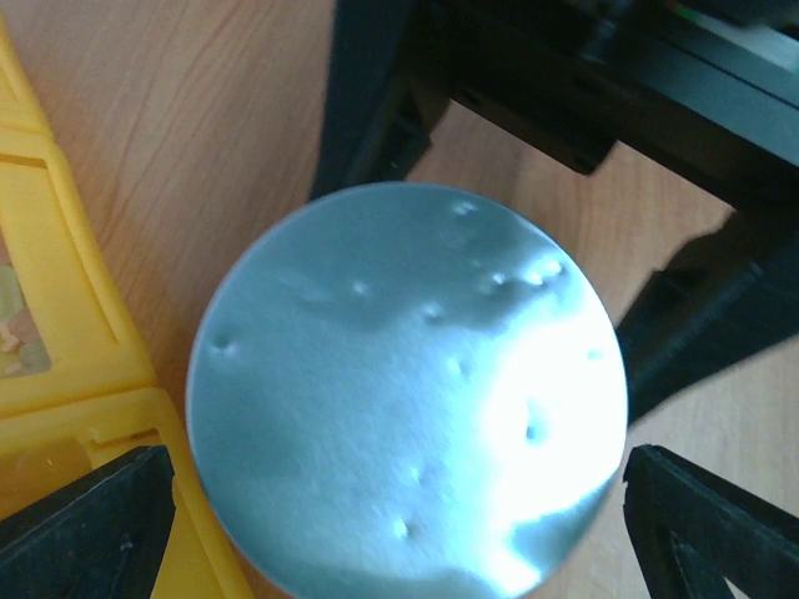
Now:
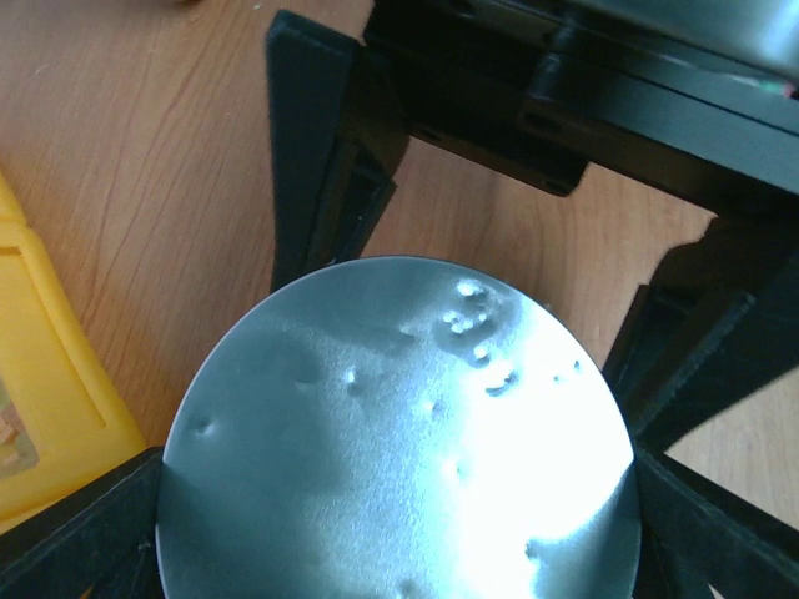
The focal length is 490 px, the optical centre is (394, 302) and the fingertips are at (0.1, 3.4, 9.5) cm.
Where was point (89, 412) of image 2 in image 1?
[102, 328]
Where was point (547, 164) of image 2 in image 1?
[577, 139]
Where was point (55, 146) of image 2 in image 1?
[85, 67]
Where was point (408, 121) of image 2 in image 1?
[453, 82]
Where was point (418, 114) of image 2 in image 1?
[464, 75]
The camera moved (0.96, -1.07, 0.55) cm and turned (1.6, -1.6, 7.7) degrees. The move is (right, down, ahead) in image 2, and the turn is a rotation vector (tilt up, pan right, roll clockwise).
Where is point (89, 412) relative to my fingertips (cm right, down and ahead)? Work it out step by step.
Same point in image 1: (102, 328)
Lens distortion: small
With the camera's turn undone = (102, 328) rotated by (-1.6, 1.6, -7.7) degrees = (126, 379)
Disparity in x = 126 - 89 = 37 px
Pixels from centre = 126 - 394 = -268 px
Depth = (focal length * move right - pixels from centre * move ahead) / disparity = (490 * 0.96 - (-268) * 0.55) / 37 = (470.4 - (-147.4)) / 37 = 617.8 / 37 = 16.7 cm
Right of the camera ≈ -10.6 cm
Down from the camera ≈ 3.8 cm
From the fingertips = (right, down, depth) - fingertips = (-10.6, 3.8, 16.7) - (0.1, 3.4, 9.5) = (-10.7, 0.4, 7.2) cm
Between the fingers? no
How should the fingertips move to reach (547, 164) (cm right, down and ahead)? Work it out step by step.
Same point in image 1: (577, 139)
Lens distortion: small
With the camera's turn undone = (577, 139) rotated by (-1.6, 1.6, -7.7) degrees = (568, 129)
Disparity in y = 129 - 164 = -35 px
Pixels from centre = 129 - 302 = -173 px
Depth = (focal length * move down - pixels from centre * move ahead) / disparity = (490 * (-1.07) - (-173) * 0.55) / (-35) = (-524.3 - (-95.15)) / (-35) = -429.15 / (-35) = 12.3 cm
Right of the camera = (x - centre x) * depth / focal length = (547 - 394) * 12.3 / 490 = 3.8 cm
Down from the camera = (y - centre y) * depth / focal length = (164 - 302) * 12.3 / 490 = -3.5 cm
From the fingertips = (right, down, depth) - fingertips = (3.8, -3.5, 12.3) - (0.1, 3.4, 9.5) = (3.7, -6.9, 2.8) cm
Between the fingers? no
